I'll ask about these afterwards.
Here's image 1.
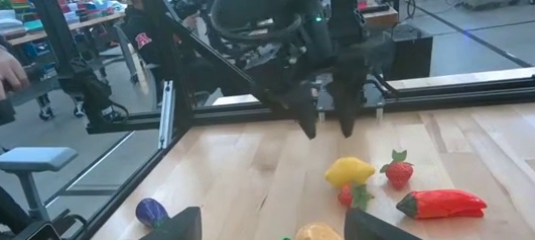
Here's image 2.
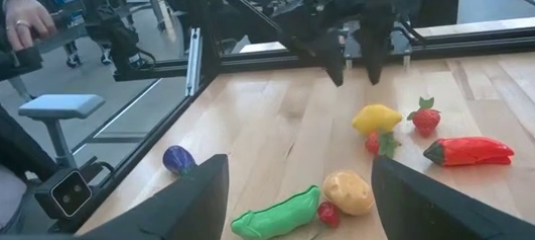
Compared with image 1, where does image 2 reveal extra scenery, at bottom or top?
bottom
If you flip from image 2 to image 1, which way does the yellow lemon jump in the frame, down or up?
down
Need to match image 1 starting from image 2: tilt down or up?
up
